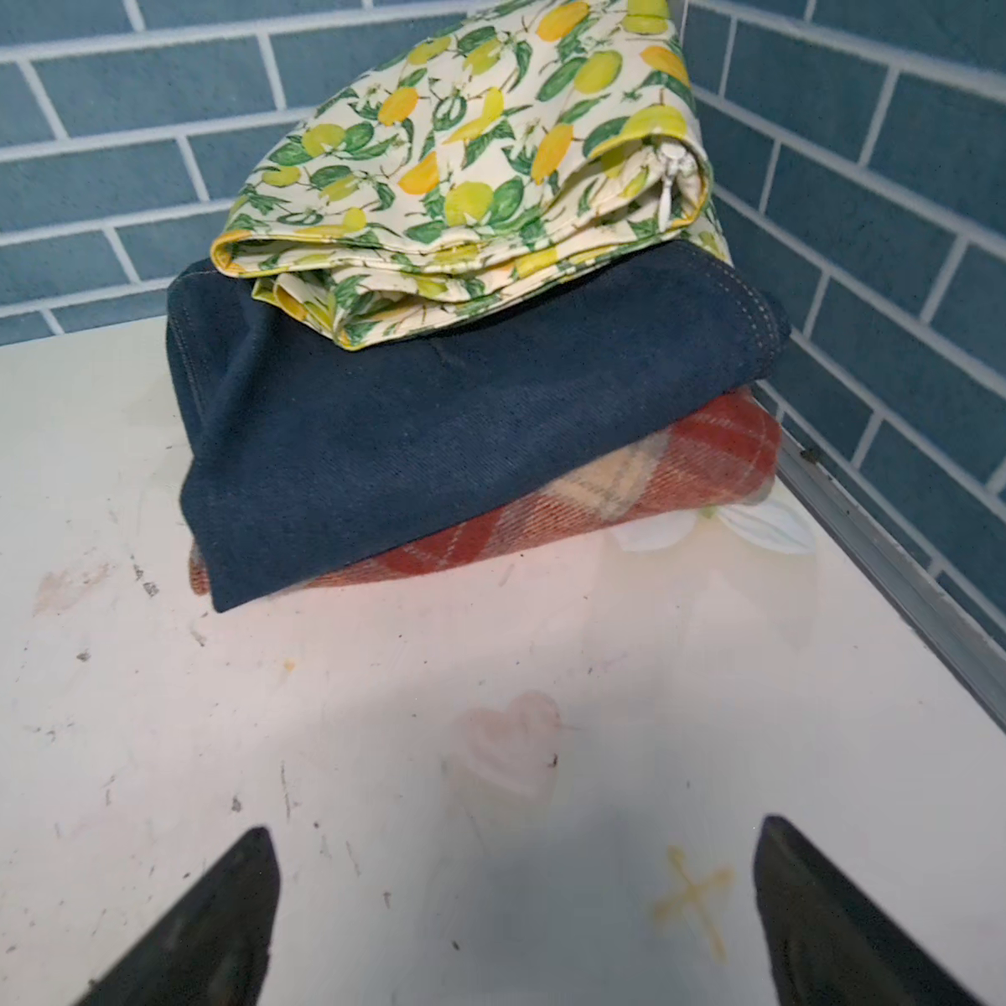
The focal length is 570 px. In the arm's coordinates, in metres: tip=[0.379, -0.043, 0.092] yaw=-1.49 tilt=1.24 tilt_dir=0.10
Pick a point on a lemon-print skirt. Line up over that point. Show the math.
Lemon-print skirt: at (507, 158)
Where the gripper would land: (517, 951)
Offset right in the image ≈ 0.004 m
Offset up in the image ≈ 0.250 m
Image right, in the arm's axes = (cos(yaw), sin(yaw)) = (cos(-1.49), sin(-1.49)) = (0.081, -0.997)
Image up, in the arm's axes = (-sin(yaw), cos(yaw)) = (0.997, 0.081)
Move = offset right × image right + offset up × image up = 0.004 × (0.081, -0.997) + 0.250 × (0.997, 0.081) = (0.250, 0.016) m
Target = tip + move = (0.379, -0.043) + (0.250, 0.016) = (0.629, -0.027) m
Length of the move = √(0.250² + 0.016²) = 0.251 m
Lined up before the move (within 0.02 m)? 0.251 ≥ 0.02, so no
